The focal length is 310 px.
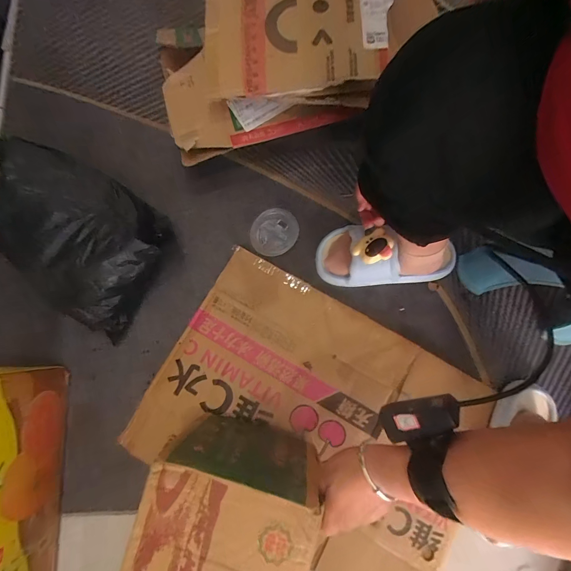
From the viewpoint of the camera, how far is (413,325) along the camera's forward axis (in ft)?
1.934

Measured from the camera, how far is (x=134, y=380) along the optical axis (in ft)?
1.849

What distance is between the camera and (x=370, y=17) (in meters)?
0.486

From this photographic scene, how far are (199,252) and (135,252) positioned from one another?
12.2cm

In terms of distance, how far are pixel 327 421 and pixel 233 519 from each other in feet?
0.808

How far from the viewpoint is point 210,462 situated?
0.356 m

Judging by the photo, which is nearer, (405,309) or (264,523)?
(264,523)

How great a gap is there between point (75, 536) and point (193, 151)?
0.670 metres

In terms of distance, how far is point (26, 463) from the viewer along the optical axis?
1.462 ft

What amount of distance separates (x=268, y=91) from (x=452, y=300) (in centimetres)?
49.3

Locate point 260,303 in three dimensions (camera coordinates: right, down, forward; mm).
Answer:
(-48, 34, 579)

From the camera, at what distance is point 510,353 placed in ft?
1.887

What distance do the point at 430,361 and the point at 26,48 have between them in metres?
1.075

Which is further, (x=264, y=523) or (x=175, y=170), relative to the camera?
(x=175, y=170)

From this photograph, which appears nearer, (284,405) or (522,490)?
(522,490)

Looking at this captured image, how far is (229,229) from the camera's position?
0.613 m

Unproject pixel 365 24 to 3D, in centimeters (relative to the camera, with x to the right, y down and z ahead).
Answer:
(12.2, -39.8, 47.9)

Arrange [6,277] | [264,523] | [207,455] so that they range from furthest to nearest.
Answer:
[6,277], [207,455], [264,523]

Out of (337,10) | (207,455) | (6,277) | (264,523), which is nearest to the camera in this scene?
(264,523)

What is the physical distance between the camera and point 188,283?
57.7 centimetres

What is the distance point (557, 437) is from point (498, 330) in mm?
426

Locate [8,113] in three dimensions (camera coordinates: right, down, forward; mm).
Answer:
(-614, -381, 682)

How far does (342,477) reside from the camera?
0.335 metres
